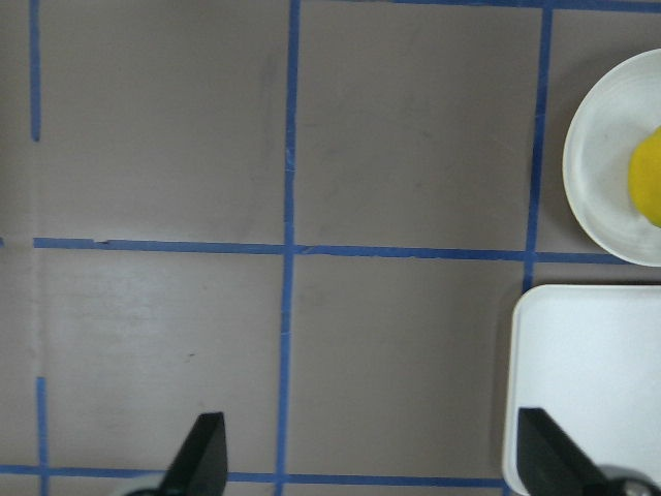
Question: Say whether pixel 295,464 sits closer to the lens than pixel 193,437 does.
Answer: No

Question: At what distance from the camera does pixel 170,74 appear?
Answer: 45.2 cm

Question: Pixel 169,363 is how far from the camera?
Answer: 48.5 cm

Question: From the viewpoint of this shot, is pixel 607,160 under 61 cm away?
Answer: Yes

Question: Tell me how far into the scene pixel 580,341 sits, measured from the camera.
Answer: 48.1 cm

